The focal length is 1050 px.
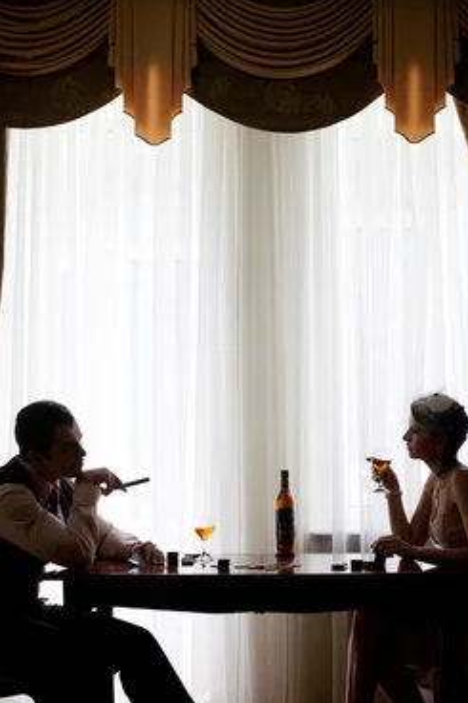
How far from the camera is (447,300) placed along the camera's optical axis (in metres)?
3.95

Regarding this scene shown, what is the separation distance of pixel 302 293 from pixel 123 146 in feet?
2.94

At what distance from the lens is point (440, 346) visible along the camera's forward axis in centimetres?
393

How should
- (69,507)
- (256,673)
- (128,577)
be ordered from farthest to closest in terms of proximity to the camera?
(256,673) → (69,507) → (128,577)

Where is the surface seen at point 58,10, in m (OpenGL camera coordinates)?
(-0.62, 1.21, -3.76)

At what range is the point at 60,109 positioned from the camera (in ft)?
12.3

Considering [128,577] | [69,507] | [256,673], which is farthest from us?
[256,673]

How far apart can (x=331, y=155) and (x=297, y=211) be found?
0.83ft

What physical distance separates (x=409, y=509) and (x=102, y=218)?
5.26 feet

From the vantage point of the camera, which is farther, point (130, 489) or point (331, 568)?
point (130, 489)

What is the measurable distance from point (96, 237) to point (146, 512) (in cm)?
106

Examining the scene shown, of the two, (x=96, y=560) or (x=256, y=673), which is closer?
(x=96, y=560)

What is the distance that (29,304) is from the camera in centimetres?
395

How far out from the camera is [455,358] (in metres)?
3.92

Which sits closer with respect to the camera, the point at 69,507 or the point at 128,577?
the point at 128,577

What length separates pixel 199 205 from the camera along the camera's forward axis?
4.04 m

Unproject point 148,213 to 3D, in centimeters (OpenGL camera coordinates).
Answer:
(-33, 53, -404)

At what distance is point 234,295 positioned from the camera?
4.01 m

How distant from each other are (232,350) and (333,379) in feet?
1.31

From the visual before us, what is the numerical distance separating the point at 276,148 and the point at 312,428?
3.59ft

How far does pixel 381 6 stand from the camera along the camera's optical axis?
3801mm

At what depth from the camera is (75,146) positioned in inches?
159

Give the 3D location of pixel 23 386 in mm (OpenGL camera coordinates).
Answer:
(-785, -132, -3911)
